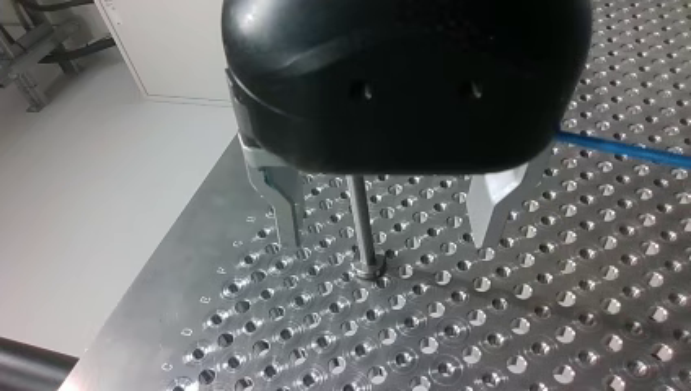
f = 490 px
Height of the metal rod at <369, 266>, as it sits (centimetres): 6.9
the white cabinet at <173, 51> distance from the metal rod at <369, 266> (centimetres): 147.1
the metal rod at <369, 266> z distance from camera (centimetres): 26.7
